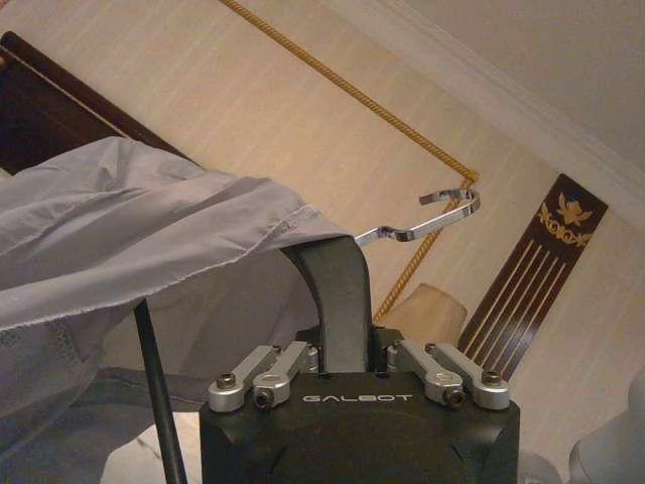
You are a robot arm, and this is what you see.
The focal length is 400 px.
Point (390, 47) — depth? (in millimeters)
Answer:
Approx. 2096mm.
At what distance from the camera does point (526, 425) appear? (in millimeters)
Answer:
Approx. 1848mm.
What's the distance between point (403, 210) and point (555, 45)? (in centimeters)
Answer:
Approx. 100.7cm.
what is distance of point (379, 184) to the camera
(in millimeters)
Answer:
Approx. 1971mm.
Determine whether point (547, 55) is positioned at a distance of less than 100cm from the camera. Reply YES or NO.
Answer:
NO.
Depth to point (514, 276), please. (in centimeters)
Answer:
Approx. 195.7cm.
